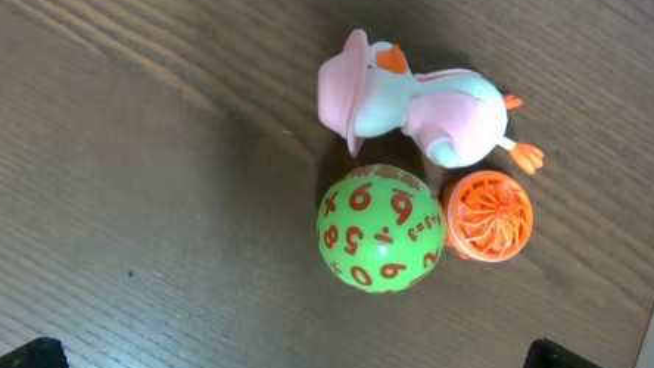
Input: For this image, is the surface at [528, 13] less than 20 centimetres away from the camera?
1. Yes
2. No
Output: 2. No
Input: What's the camera's distance to the surface at [170, 31]?
1. 9.2 centimetres
2. 19.2 centimetres
3. 13.3 centimetres
4. 27.9 centimetres
Output: 4. 27.9 centimetres
Input: I wonder if the surface at [464, 195] is further away from the camera than the surface at [556, 96].
1. No
2. Yes
Output: 1. No
